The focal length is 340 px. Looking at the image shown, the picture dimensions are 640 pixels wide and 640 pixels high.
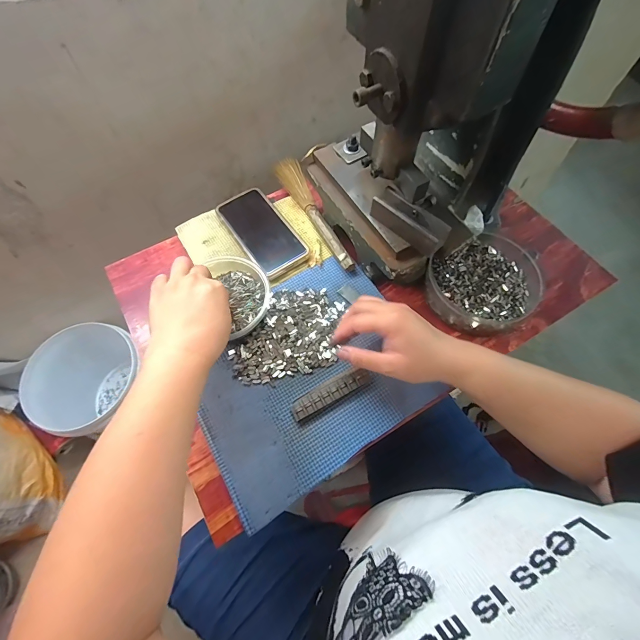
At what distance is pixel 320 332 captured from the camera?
0.420 m

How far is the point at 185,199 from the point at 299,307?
40.2cm

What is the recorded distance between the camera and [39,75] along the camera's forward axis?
43.3 centimetres

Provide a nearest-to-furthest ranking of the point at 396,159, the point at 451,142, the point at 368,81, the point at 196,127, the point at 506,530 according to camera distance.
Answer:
the point at 506,530
the point at 368,81
the point at 396,159
the point at 451,142
the point at 196,127

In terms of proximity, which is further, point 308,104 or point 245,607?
point 308,104

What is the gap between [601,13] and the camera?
0.632m

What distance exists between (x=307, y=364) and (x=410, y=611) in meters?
0.248

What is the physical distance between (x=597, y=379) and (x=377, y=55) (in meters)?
1.473

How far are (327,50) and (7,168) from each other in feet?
1.707

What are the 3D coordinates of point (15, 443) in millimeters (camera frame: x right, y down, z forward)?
(-664, 269, 738)

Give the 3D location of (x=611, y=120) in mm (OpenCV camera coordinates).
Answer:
(316, -216, 366)

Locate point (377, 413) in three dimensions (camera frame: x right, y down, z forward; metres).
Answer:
(0.066, 0.106, 0.386)

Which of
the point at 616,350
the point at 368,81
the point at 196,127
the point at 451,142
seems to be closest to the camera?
the point at 368,81

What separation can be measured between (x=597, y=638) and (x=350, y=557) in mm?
283

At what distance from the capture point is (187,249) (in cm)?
49.6

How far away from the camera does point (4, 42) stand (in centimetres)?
39.8

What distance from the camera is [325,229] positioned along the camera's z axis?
1.582 feet

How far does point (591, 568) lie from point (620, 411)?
0.608 feet

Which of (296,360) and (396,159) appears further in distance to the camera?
(296,360)

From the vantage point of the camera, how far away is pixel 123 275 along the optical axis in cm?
49.2

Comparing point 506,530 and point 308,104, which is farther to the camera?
point 308,104

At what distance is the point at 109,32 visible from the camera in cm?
42.2

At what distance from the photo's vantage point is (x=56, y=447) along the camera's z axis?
81.9 centimetres
